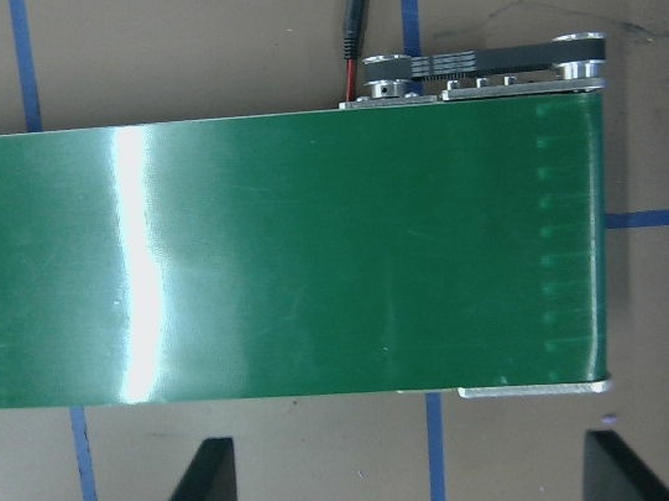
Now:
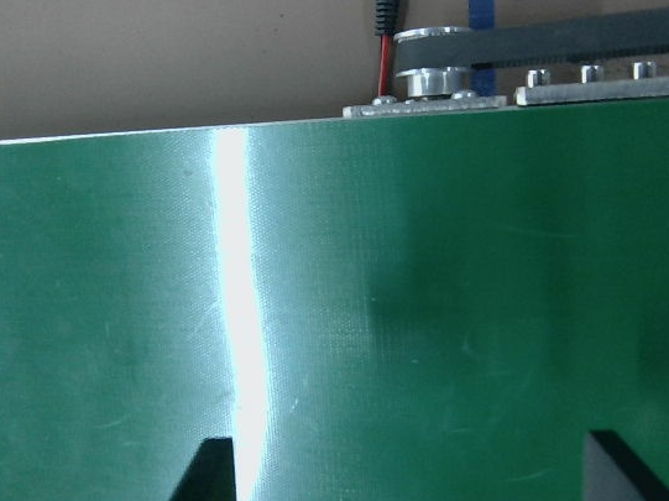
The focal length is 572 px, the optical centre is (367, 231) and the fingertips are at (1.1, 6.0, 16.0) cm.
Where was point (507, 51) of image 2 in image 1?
[432, 69]
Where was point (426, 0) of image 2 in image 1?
[375, 37]
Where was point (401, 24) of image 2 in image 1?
[360, 52]
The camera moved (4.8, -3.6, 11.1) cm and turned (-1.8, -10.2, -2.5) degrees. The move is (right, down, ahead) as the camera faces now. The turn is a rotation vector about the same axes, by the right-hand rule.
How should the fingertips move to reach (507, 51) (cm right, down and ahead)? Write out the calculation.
Match in image 1: (432, 69)
Lens distortion: small
With the camera's turn undone = (432, 69) rotated by (1.8, 10.2, 2.5) degrees = (547, 48)
Parallax in x = 547 - 507 = 40 px
Pixels from centre = 547 - 367 = 180 px
Depth = (focal length * move right - pixels from centre * move ahead) / parallax = (572 * 4.8 - 180 * 11.1) / 40 = (2745.6 - 1998) / 40 = 747.6 / 40 = 18.7 cm
Right of the camera = (x - centre x) * depth / focal length = (507 - 367) * 18.7 / 572 = 4.6 cm
Down from the camera = (y - centre y) * depth / focal length = (51 - 231) * 18.7 / 572 = -5.9 cm
Offset = (right, down, depth) - fingertips = (4.6, -5.9, 18.7) - (1.1, 6.0, 16.0) = (3.5, -11.9, 2.7) cm
Would the fingertips close on that exact spot? no
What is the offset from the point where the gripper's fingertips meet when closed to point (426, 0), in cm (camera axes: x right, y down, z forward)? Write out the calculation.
Match in image 1: (375, 37)
Lens distortion: small
With the camera's turn undone = (375, 37) rotated by (1.8, 10.2, 2.5) degrees = (488, 15)
Parallax in x = 488 - 426 = 62 px
Pixels from centre = 488 - 367 = 121 px
Depth = (focal length * move right - pixels from centre * move ahead) / parallax = (572 * 4.8 - 121 * 11.1) / 62 = (2745.6 - 1343.1) / 62 = 1402.5 / 62 = 22.6 cm
Right of the camera = (x - centre x) * depth / focal length = (426 - 367) * 22.6 / 572 = 2.3 cm
Down from the camera = (y - centre y) * depth / focal length = (0 - 231) * 22.6 / 572 = -9.1 cm
Offset = (right, down, depth) - fingertips = (2.3, -9.1, 22.6) - (1.1, 6.0, 16.0) = (1.2, -15.1, 6.6) cm
Would the fingertips close on that exact spot? no
